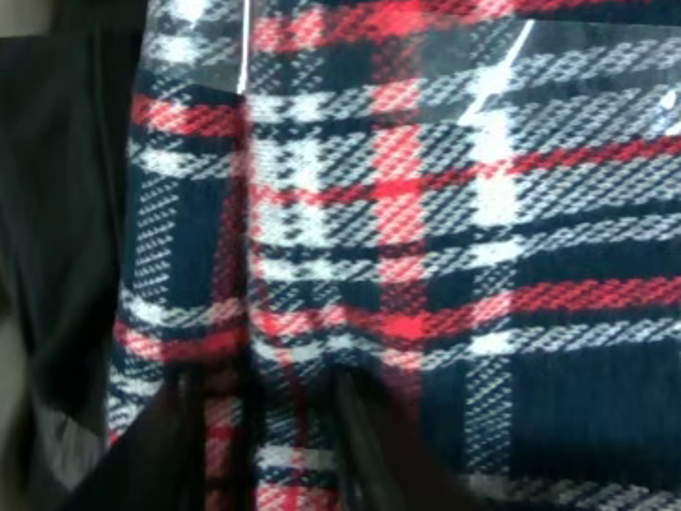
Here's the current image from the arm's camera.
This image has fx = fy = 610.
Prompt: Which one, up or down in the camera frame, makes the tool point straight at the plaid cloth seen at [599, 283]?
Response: up

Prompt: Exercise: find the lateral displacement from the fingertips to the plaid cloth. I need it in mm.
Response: 40 millimeters to the right

